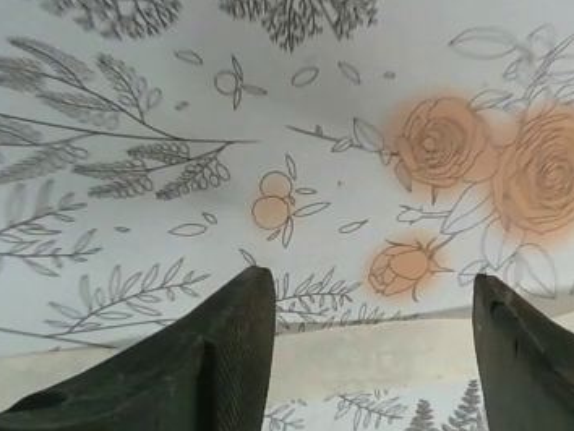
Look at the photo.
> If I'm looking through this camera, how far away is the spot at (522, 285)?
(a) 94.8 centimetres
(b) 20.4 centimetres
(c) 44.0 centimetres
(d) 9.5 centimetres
(b)
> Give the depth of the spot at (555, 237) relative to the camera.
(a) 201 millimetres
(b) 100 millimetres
(a)
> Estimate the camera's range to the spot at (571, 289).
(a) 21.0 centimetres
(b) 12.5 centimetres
(a)
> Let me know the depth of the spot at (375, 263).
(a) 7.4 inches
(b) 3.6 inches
(a)
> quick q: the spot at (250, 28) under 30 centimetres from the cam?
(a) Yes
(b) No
(a)
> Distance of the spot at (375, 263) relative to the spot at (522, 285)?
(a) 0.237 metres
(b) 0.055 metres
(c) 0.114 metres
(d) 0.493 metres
(b)
